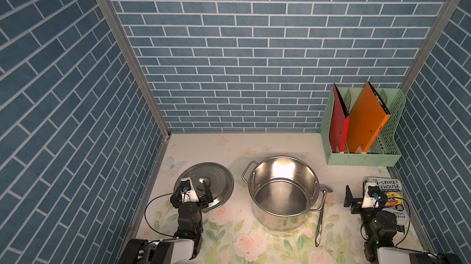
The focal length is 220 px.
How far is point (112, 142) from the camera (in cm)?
82.6
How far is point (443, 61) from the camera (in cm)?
83.7
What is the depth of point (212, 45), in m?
0.90
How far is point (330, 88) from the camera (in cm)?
105.0
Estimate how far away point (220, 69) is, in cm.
98.1
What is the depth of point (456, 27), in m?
0.78
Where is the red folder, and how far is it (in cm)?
(338, 128), 103.5 cm
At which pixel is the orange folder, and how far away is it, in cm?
(366, 119), 101.9 cm
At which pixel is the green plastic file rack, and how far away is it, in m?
(384, 150), 1.152 m
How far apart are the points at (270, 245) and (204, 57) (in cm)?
80.4
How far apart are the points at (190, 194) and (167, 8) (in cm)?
66.3
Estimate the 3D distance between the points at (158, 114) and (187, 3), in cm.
55.1
